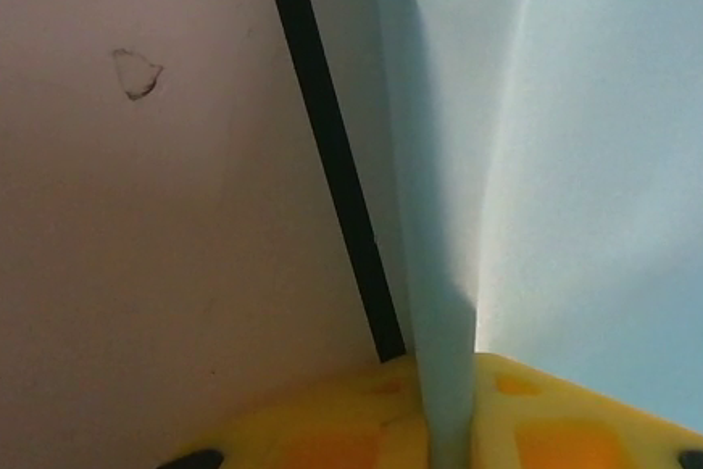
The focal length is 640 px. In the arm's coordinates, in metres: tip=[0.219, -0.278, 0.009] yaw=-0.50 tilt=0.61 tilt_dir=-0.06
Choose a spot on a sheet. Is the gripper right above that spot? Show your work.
Sheet: pixel (602, 115)
Spot straight below the gripper: (444, 380)
Gap right in the image ≈ 0.028 m
Gap up in the image ≈ 0.038 m
Image right, in the arm's axes = (cos(yaw), sin(yaw)) = (cos(-0.50), sin(-0.50)) = (0.878, -0.479)
Image up, in the arm's axes = (-sin(yaw), cos(yaw)) = (0.479, 0.878)
Move = gap right × image right + gap up × image up = 0.028 × (0.878, -0.479) + 0.038 × (0.479, 0.878) = (0.043, 0.020) m
Goal = tip + move = (0.219, -0.278) + (0.043, 0.020) = (0.262, -0.258) m
Distance to move = √(0.043² + 0.020²) = 0.047 m
Lined up (within 0.02 m)? 0.047 ≥ 0.02, so no
